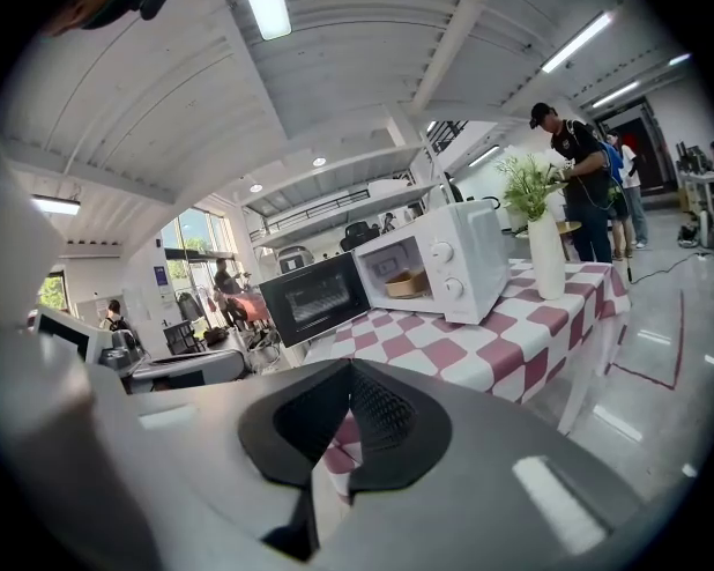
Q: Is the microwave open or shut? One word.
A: Open
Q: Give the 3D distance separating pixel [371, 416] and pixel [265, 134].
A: Around 266.7cm, point to point.
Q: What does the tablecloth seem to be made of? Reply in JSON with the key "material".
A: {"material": "fabric"}
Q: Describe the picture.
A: A fisheye view past a gripper shows a white microwave and a vase of greenery on a checkered tablecloth, with people and equipment in a bright workshop-like room behind.
